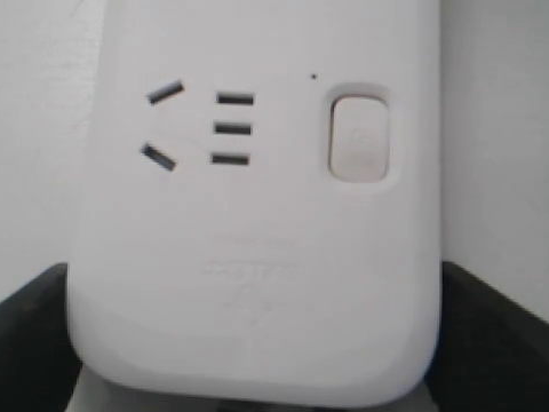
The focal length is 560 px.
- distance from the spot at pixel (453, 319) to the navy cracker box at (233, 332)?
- This image doesn't seem to have a navy cracker box in it.
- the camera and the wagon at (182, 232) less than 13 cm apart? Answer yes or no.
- I don't see the wagon anywhere in the frame.
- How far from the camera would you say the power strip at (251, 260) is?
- Depth: 10.3 cm.
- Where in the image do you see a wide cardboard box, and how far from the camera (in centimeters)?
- I don't see a wide cardboard box.
